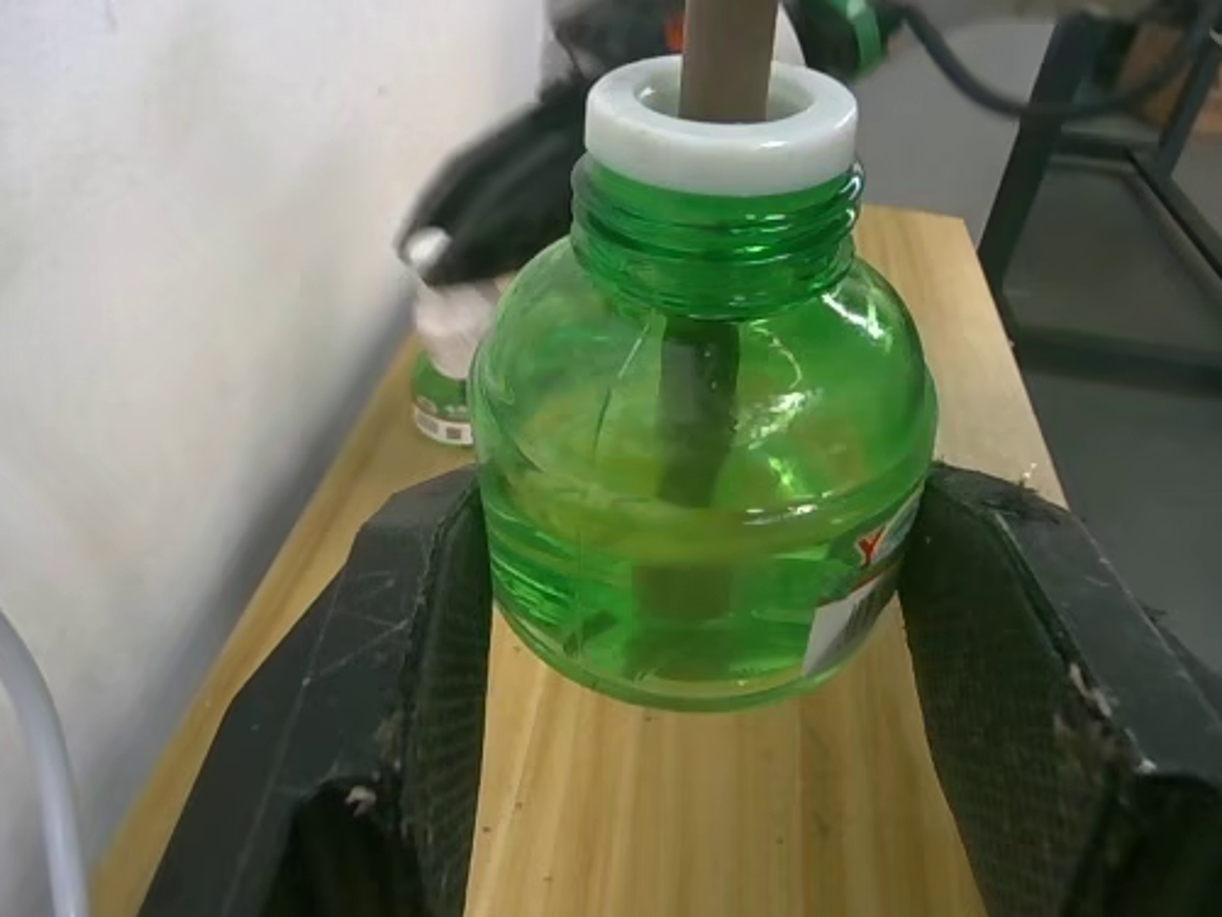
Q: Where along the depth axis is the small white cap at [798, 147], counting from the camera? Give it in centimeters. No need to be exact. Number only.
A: 7
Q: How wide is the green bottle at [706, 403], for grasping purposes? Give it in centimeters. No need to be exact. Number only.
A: 4
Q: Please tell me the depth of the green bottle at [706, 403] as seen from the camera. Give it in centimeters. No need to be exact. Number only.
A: 8
